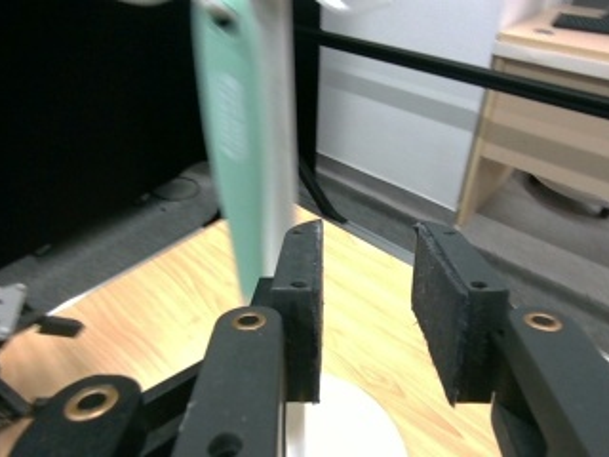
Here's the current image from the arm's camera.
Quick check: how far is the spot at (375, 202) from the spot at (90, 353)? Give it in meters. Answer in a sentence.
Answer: A straight line from the spot at (375, 202) to the spot at (90, 353) would be 1.463 metres long.
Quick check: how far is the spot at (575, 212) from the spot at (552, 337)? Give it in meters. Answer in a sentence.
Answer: A straight line from the spot at (575, 212) to the spot at (552, 337) would be 2.011 metres long.
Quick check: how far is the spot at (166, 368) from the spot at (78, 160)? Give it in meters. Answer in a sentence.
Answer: A straight line from the spot at (166, 368) to the spot at (78, 160) would be 1.143 metres long.
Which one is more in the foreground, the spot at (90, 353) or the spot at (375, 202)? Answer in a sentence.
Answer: Depth-wise, of the spot at (90, 353) and the spot at (375, 202), the nearer is the spot at (90, 353).
